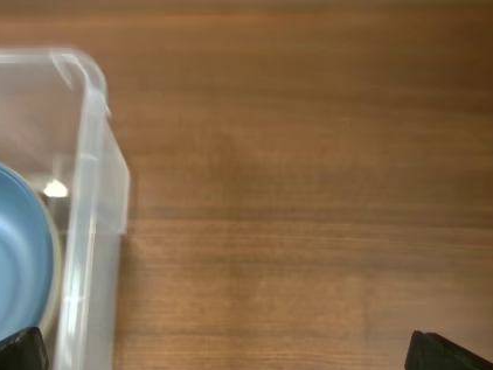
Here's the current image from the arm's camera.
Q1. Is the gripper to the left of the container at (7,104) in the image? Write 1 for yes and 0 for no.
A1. 0

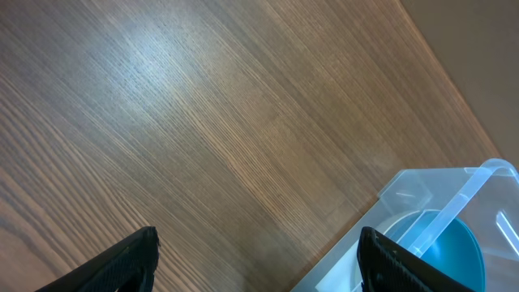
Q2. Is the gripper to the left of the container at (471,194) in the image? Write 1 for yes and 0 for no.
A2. 1

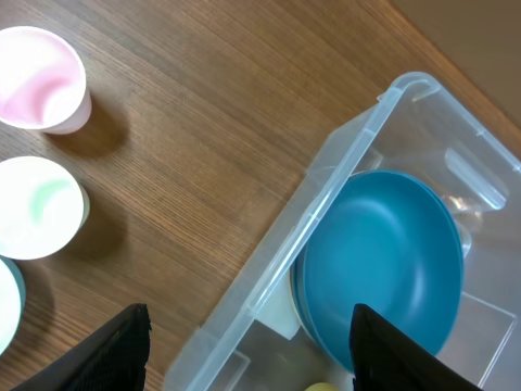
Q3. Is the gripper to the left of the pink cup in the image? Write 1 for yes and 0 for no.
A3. 0

